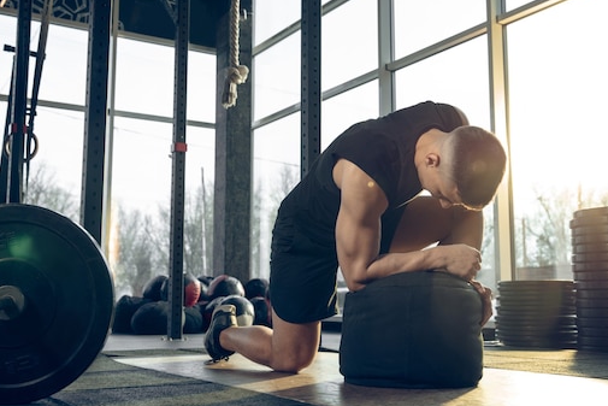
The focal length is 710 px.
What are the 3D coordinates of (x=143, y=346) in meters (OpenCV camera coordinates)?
(-0.85, 0.76, 3.79)

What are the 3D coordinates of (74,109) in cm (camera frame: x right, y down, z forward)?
(-240, -98, 743)

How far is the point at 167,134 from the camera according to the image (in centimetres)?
798

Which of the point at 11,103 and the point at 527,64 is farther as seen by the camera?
the point at 527,64

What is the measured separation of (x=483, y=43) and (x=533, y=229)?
4.68 feet

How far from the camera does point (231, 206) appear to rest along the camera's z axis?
8066 millimetres

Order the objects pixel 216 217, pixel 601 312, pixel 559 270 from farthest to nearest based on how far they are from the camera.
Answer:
pixel 216 217
pixel 559 270
pixel 601 312

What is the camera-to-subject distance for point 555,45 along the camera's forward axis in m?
4.66

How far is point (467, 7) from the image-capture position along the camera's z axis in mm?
5280

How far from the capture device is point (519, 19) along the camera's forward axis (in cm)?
490

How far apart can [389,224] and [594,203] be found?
2.60 meters

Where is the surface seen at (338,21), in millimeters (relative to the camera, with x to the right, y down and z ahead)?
(338, -1763, 6906)

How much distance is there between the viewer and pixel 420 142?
1.94 m

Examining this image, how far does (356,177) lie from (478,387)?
2.28ft

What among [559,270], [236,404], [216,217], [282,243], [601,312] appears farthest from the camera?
[216,217]

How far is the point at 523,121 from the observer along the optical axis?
4.84 m

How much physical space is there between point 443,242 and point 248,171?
6069mm

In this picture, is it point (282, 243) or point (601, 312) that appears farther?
point (601, 312)

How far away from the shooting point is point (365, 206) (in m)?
1.82

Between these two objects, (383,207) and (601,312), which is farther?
(601,312)

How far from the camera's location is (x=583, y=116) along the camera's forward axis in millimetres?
4403

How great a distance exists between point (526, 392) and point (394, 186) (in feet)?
2.16

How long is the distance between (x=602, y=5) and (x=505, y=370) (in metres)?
2.79
